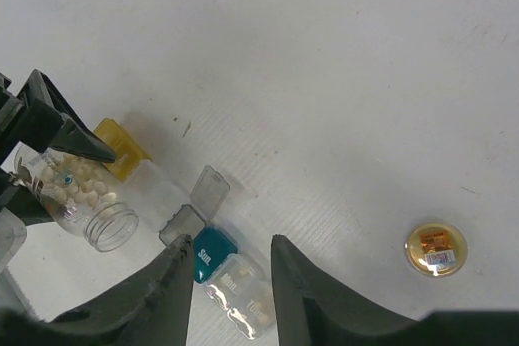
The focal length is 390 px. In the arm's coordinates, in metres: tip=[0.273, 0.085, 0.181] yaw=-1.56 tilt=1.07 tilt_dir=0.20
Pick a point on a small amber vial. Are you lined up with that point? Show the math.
Small amber vial: at (436, 248)
Going straight down, the gripper lands at: (303, 251)
Gap right in the picture ≈ 0.093 m
Gap up in the picture ≈ 0.001 m
Picture right, in the arm's axes = (cos(yaw), sin(yaw)) = (cos(-1.56), sin(-1.56)) = (0.011, -1.000)
Picture up, in the arm's axes = (-sin(yaw), cos(yaw)) = (1.000, 0.011)
Move = gap right × picture right + gap up × picture up = 0.093 × (0.011, -1.000) + 0.001 × (1.000, 0.011) = (0.002, -0.093) m
Goal = tip + move = (0.273, 0.085) + (0.002, -0.093) = (0.275, -0.008) m
Distance to move = √(0.002² + (-0.093)²) = 0.093 m
Lined up (within 0.02 m)? 0.093 ≥ 0.02, so no
